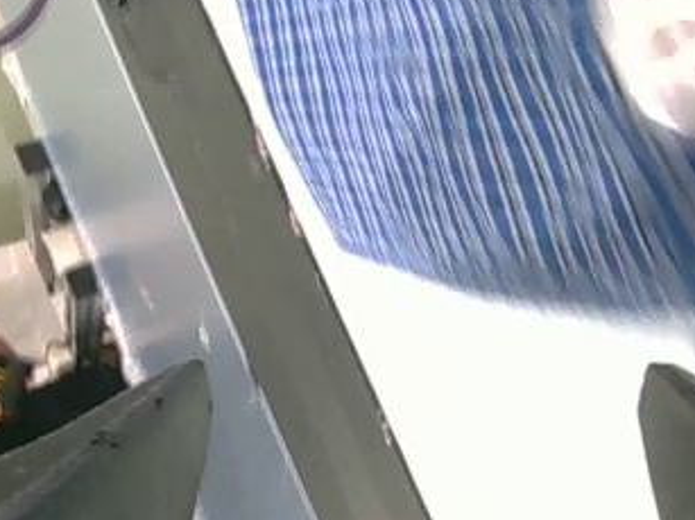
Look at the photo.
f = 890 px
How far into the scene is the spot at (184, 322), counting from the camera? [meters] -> 0.519m
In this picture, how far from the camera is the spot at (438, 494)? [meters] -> 0.283m
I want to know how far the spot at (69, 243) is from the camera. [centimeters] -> 82.7cm
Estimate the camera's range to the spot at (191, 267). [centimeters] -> 46.3cm
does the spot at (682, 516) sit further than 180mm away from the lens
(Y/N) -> N
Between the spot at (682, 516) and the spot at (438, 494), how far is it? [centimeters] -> 16.3cm
